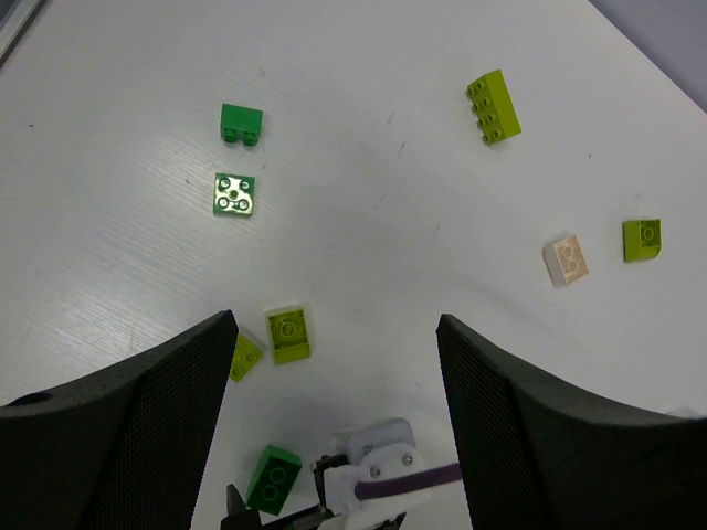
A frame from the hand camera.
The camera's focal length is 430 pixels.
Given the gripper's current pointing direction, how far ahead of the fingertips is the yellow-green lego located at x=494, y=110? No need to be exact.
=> 29cm from the fingertips.
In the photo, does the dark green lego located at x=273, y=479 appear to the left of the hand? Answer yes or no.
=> yes
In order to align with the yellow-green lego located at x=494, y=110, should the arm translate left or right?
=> Right.
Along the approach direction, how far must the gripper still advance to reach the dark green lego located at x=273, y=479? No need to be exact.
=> 1cm ahead.
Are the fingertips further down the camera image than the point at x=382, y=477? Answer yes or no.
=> No.
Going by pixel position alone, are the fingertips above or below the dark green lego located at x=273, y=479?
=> The fingertips appear above the dark green lego located at x=273, y=479 in the image.
